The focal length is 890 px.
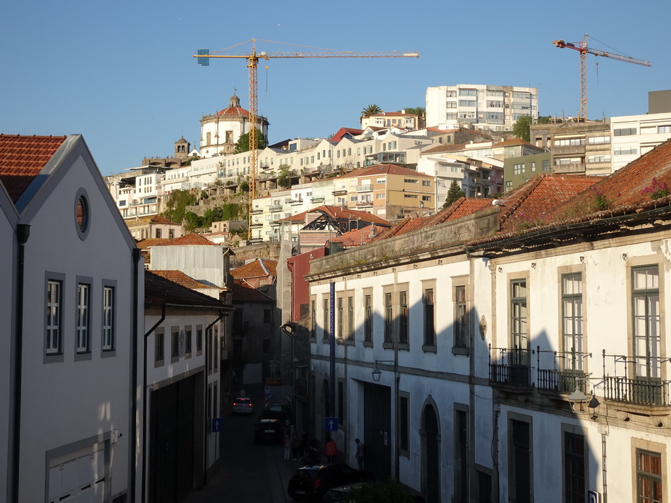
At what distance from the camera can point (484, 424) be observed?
2369cm

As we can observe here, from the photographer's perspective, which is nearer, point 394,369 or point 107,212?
point 107,212

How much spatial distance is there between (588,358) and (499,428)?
4965 millimetres

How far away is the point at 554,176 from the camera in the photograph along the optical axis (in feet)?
93.0

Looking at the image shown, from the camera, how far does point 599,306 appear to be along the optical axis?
18.2 metres

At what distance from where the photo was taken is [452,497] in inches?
1005

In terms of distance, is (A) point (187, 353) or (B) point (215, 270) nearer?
(A) point (187, 353)

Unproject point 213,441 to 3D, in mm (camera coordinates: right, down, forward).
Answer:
(-4812, 7470, 35188)

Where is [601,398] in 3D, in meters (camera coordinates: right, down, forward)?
(5.35, 2.96, 17.95)

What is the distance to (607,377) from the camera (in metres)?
17.3

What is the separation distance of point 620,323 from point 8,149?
510 inches

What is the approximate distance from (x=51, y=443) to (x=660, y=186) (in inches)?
491

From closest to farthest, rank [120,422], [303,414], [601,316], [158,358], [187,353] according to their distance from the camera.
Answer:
1. [601,316]
2. [120,422]
3. [158,358]
4. [187,353]
5. [303,414]

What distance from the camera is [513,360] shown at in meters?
22.3

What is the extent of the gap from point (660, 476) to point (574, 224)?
5.11m

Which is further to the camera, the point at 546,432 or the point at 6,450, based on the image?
the point at 546,432

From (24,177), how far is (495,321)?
1237cm

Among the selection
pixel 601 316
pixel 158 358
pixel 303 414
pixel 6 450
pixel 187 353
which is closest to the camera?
pixel 6 450

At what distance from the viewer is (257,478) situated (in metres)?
34.6

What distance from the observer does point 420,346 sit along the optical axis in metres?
29.0

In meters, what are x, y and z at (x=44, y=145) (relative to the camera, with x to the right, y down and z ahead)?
(-6.19, -2.26, 18.98)

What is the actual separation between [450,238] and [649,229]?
34.1 ft

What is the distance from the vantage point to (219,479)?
3431 cm
